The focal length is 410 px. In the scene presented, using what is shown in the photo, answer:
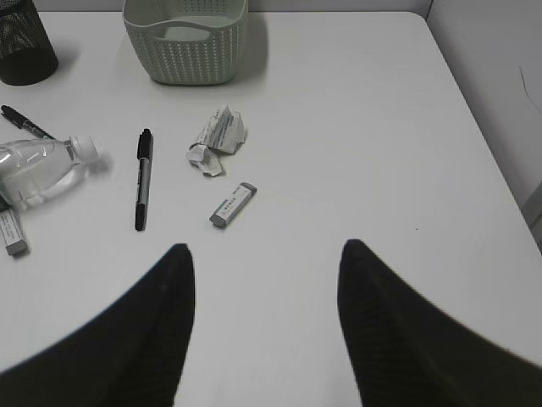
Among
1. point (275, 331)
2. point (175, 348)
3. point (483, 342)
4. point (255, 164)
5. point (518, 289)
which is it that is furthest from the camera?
point (255, 164)

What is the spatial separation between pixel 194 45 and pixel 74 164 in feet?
0.626

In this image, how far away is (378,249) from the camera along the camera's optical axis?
0.396 m

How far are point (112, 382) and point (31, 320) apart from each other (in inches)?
13.74

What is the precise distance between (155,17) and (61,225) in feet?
1.143

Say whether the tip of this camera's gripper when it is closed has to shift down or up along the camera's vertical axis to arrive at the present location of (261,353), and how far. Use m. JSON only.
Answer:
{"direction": "down", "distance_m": 0.107}

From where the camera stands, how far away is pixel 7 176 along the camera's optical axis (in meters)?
0.396

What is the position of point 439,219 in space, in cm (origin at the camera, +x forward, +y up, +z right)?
(42.0, -3.2, 16.8)

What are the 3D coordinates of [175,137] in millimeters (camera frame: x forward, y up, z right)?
(490, 59, -114)

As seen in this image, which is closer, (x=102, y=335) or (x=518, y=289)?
(x=102, y=335)

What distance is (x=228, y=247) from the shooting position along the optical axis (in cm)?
39.6

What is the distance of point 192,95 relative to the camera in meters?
0.540

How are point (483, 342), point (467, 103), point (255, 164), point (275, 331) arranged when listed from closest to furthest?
1. point (483, 342)
2. point (275, 331)
3. point (255, 164)
4. point (467, 103)

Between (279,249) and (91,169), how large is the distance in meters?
0.228

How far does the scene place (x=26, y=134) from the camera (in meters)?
0.490

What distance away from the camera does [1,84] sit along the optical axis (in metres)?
0.550

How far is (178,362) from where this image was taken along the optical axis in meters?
0.102

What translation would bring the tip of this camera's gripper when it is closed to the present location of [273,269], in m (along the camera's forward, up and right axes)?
(0.260, -0.049, 0.002)

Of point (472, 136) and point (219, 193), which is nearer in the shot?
point (219, 193)

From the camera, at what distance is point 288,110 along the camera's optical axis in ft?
1.718

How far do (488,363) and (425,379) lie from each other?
0.011 meters

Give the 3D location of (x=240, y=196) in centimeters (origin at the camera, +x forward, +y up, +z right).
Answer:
(42.3, -0.9, -3.3)

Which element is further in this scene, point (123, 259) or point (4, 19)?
point (4, 19)

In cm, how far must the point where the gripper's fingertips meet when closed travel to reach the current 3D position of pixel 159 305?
4.1

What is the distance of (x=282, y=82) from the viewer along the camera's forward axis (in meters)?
0.560

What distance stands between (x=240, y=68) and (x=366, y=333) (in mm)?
526

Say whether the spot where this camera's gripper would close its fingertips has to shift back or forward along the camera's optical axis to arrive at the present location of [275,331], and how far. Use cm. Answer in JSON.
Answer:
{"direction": "forward", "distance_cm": 22.4}
